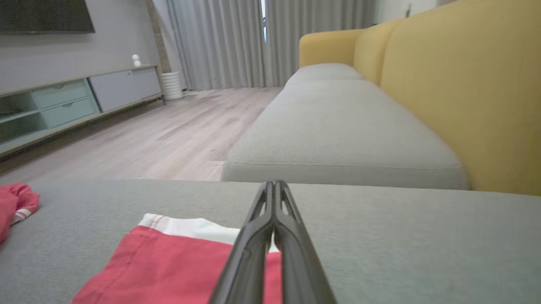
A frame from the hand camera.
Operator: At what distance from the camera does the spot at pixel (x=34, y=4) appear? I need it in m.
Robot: 1.72 m
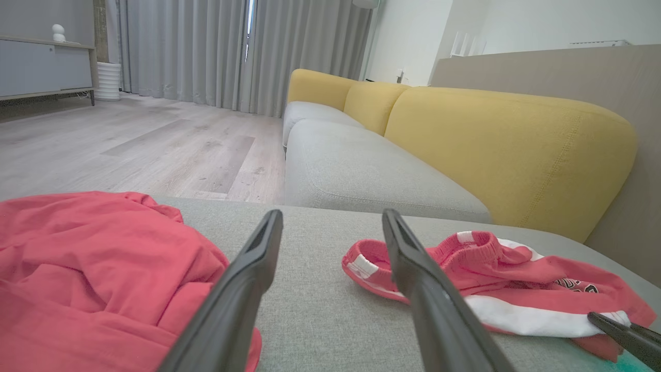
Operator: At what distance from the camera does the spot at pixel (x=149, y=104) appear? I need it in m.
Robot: 2.68 m
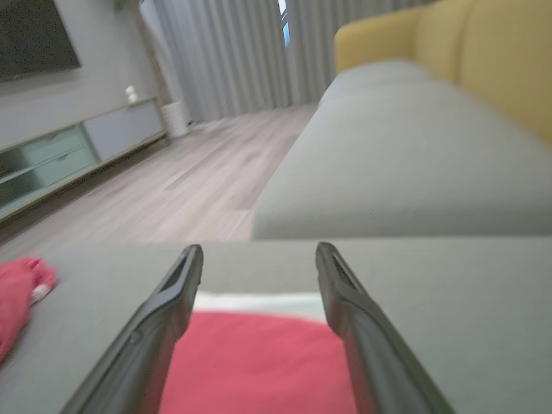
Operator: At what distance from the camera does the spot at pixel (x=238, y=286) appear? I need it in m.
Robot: 0.30 m
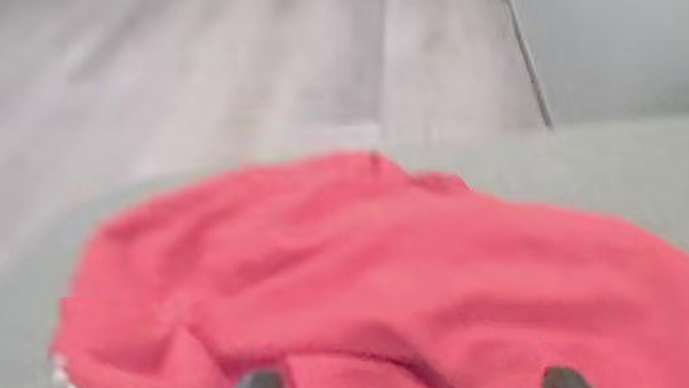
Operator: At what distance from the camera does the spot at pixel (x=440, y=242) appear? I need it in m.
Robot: 0.22 m
